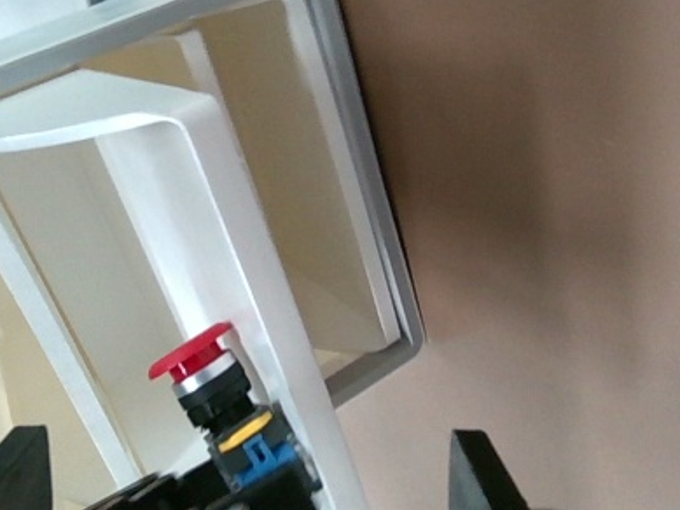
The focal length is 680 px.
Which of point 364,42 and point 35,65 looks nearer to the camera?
point 35,65

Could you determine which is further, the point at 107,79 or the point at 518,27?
the point at 518,27

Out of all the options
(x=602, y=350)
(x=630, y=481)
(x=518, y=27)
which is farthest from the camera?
(x=630, y=481)

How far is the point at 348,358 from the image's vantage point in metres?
0.496

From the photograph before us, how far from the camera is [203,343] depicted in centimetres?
27.1

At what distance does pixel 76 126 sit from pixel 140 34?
0.549 feet

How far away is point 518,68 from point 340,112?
143 millimetres

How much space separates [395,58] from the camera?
36.1cm

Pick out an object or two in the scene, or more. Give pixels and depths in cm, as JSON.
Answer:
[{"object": "red-capped button", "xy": [200, 358], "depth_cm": 27.3}, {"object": "drawer", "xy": [340, 135], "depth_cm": 41.4}]

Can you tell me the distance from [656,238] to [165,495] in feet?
0.758

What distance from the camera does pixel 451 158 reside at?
14.23 inches

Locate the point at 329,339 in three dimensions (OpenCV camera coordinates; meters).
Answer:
(-0.009, 0.063, 0.516)

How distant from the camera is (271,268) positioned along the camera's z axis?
7.86 inches

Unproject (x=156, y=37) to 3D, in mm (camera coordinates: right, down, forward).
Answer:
(-96, -114, 341)

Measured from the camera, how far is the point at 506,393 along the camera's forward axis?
1.402ft

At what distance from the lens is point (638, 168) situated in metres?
0.261

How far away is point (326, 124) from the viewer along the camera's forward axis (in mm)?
412

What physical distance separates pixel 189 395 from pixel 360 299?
0.236 m
